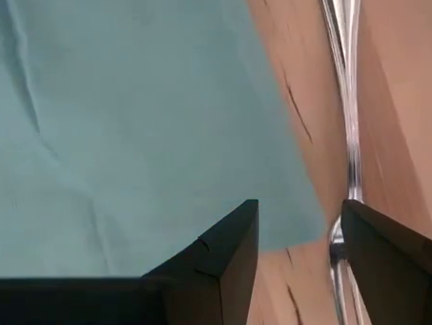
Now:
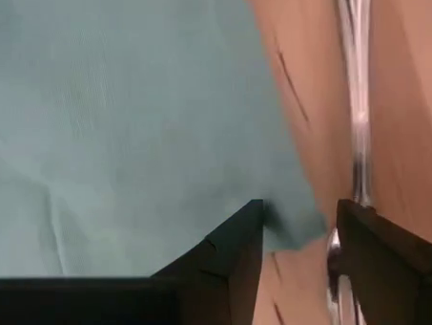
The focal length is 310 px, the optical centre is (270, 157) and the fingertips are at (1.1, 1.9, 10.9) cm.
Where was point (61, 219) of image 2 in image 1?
[104, 223]
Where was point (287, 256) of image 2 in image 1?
[296, 246]
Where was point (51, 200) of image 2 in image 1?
[95, 207]
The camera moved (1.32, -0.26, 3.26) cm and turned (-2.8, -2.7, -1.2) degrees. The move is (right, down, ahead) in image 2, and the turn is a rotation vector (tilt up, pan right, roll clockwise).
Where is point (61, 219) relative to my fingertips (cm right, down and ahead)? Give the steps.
In image 1: (104, 223)
Lens distortion: small
With the camera's turn undone = (104, 223) rotated by (2.8, 2.7, 1.2) degrees = (123, 203)
Disparity in x = 123 - 61 = 62 px
Pixels from centre = 123 - 270 = -147 px
Depth = (focal length * move right - pixels from centre * move ahead) / disparity = (310 * 1.32 - (-147) * 3.26) / 62 = (409.2 - (-479.22)) / 62 = 888.42 / 62 = 14.3 cm
Right of the camera ≈ -9.8 cm
Down from the camera ≈ 2.9 cm
From the fingertips = (right, down, depth) - fingertips = (-9.8, 2.9, 14.3) - (1.1, 1.9, 10.9) = (-10.9, 1.0, 3.4) cm
Would the fingertips close on that exact spot? no
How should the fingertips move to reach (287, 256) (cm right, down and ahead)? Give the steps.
In image 1: (296, 246)
Lens distortion: small
With the camera's turn undone = (296, 246) rotated by (2.8, 2.7, 1.2) degrees = (309, 231)
Disparity in y = 231 - 256 = -25 px
Pixels from centre = 231 - 157 = 74 px
Depth = (focal length * move down - pixels from centre * move ahead) / disparity = (310 * (-0.26) - 74 * 3.26) / (-25) = (-80.6 - 241.24) / (-25) = -321.84 / (-25) = 12.9 cm
Right of the camera = (x - centre x) * depth / focal length = (287 - 270) * 12.9 / 310 = 0.7 cm
Down from the camera = (y - centre y) * depth / focal length = (256 - 157) * 12.9 / 310 = 4.1 cm
From the fingertips = (right, down, depth) - fingertips = (0.7, 4.1, 12.9) - (1.1, 1.9, 10.9) = (-0.4, 2.2, 2.0) cm
Would the fingertips close on that exact spot? no
